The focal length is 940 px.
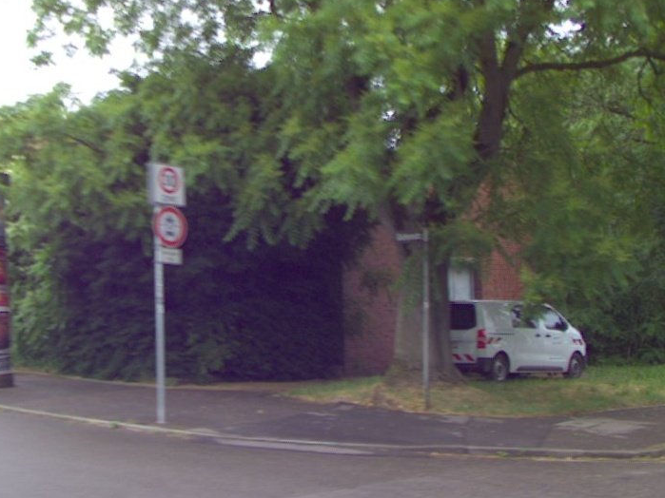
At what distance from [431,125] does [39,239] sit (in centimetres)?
1137

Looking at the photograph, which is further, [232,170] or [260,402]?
[232,170]

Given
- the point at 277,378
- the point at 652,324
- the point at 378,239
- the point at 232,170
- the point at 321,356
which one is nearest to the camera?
the point at 232,170

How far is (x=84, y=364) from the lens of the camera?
20.5 meters

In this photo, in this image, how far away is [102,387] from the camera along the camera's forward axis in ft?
56.7

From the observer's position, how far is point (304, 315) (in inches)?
864

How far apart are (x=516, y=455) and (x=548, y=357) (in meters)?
12.0

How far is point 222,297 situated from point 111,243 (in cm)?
261

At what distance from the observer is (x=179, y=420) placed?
13197 millimetres

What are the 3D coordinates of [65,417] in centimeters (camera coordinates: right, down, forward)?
(-396, 242, 1358)

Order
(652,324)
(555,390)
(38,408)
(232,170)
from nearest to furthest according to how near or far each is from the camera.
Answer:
1. (38,408)
2. (232,170)
3. (555,390)
4. (652,324)

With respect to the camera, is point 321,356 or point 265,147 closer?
point 265,147

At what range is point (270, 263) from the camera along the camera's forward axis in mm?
21463

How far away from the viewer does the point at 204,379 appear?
19.5 metres

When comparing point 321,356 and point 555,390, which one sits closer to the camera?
point 555,390

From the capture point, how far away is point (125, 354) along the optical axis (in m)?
19.9

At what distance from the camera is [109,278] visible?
1942cm

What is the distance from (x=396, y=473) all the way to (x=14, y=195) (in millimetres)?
8856

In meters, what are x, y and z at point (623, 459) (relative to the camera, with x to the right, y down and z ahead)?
(3.27, 2.36, 11.70)

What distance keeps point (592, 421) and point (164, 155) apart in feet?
26.4

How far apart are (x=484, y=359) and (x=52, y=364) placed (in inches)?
387

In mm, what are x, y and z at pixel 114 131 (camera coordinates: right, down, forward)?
(-3844, -2033, 16571)

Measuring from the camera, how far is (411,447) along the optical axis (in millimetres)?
12122
